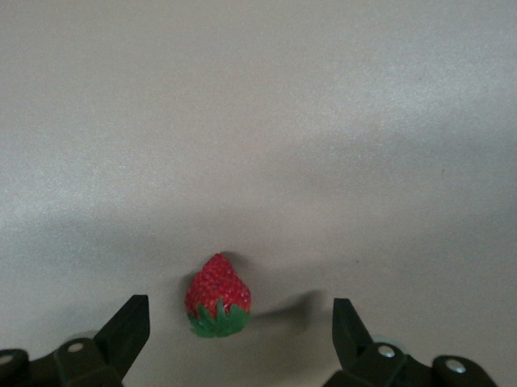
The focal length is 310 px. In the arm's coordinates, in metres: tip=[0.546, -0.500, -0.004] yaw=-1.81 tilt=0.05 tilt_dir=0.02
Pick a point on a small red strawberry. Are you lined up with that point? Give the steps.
Small red strawberry: at (218, 300)
Going straight down, the gripper lands at: (241, 315)
Error right in the picture ~ -0.009 m
Error up in the picture ~ 0.016 m
Picture right, in the arm's axes = (cos(yaw), sin(yaw)) = (cos(-1.81), sin(-1.81)) = (-0.237, -0.972)
Picture up, in the arm's axes = (-sin(yaw), cos(yaw)) = (0.972, -0.237)
Move = error right * picture right + error up * picture up = -0.009 * (-0.237, -0.972) + 0.016 * (0.972, -0.237) = (0.018, 0.005) m
Goal = tip + move = (0.546, -0.500) + (0.018, 0.005) = (0.564, -0.495) m
Distance to move = sqrt(0.018**2 + 0.005**2) = 0.019 m
Lined up (within 0.02 m)? 0.019 < 0.02, so yes
